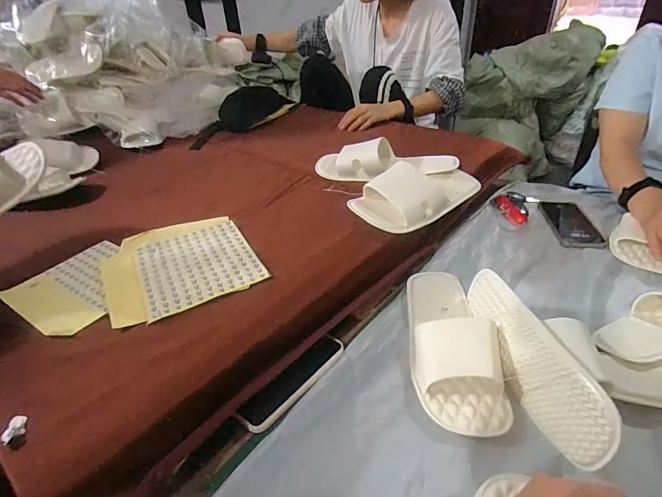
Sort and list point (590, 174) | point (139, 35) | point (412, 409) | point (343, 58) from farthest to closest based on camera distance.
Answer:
point (343, 58) > point (139, 35) > point (590, 174) > point (412, 409)

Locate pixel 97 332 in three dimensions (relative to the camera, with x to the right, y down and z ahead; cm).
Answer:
(-27.3, 9.8, 45.1)

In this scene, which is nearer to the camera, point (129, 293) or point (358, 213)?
point (129, 293)

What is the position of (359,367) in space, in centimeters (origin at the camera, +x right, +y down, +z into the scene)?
(3.9, 15.9, 51.8)

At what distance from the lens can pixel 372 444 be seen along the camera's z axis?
43.5 centimetres

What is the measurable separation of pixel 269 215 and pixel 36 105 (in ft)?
2.456

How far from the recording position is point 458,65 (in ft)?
3.747

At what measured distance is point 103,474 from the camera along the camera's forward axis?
1.097ft

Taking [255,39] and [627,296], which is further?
[255,39]

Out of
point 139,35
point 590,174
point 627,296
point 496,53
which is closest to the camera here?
point 627,296

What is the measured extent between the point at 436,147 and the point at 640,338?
0.551 m

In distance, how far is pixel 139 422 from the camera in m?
0.370

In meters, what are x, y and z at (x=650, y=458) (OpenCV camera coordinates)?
(0.341, 0.224, 0.412)

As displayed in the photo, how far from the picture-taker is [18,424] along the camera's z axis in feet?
1.193

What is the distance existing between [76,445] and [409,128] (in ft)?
2.939

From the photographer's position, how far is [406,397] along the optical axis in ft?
1.574

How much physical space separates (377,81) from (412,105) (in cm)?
12.8

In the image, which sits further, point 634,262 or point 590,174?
point 590,174

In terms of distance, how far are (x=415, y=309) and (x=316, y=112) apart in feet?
2.386

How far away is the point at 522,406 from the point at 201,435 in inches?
14.46

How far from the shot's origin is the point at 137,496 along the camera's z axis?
33.6 cm

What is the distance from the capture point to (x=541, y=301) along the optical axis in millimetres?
609

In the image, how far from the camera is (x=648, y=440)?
0.423m
